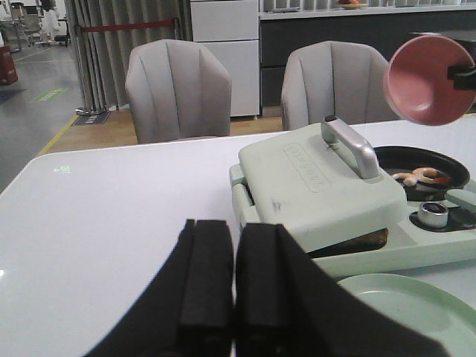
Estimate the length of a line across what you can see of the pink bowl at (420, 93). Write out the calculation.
True size ≈ 12.8 cm
Edge pixels: (429, 35), (429, 124)
Size in pixels = 124 - 35 = 89 px
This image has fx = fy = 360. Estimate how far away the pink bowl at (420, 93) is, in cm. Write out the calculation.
Distance = focal length · true size / size in pixels = 360 · 12.8 / 89 = 51.8 cm
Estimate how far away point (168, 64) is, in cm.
172.4
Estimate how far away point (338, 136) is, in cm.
48.6
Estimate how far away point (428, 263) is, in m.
0.443
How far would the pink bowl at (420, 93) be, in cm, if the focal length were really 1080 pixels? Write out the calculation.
Distance = focal length · true size / size in pixels = 1080 · 12.8 / 89 = 155.3 cm
